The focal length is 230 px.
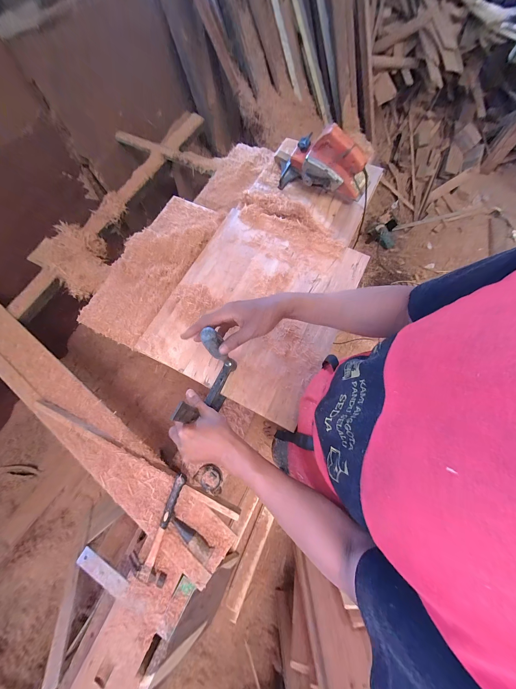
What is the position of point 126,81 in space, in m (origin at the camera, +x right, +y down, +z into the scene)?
(-0.663, -1.325, 1.167)

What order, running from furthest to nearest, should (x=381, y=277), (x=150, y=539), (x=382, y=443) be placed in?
(x=381, y=277)
(x=150, y=539)
(x=382, y=443)

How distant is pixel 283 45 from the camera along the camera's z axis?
52.58 inches

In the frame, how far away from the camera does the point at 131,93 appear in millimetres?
1203

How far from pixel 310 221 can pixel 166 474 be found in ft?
2.952

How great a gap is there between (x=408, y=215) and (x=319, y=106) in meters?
1.179

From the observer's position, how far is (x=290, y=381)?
53.3cm

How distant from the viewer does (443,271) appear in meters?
1.921

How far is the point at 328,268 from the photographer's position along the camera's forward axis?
640mm

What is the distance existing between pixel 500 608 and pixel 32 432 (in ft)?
6.340

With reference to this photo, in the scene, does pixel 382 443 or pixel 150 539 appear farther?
pixel 150 539

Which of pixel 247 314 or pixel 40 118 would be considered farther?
pixel 40 118

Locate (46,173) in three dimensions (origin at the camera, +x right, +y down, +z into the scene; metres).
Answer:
(-0.914, -0.737, 0.999)

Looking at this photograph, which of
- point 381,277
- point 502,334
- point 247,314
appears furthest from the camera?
point 381,277

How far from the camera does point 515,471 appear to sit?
13.2cm

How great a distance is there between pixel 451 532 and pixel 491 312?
0.538 ft

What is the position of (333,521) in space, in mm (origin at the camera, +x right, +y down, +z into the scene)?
(104, 244, 319)

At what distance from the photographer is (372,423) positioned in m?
0.244

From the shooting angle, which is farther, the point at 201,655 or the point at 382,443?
the point at 201,655

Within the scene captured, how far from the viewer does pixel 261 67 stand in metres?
1.319

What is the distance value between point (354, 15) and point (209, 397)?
2.127m

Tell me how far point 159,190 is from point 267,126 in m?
0.809

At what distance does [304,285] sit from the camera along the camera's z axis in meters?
0.615
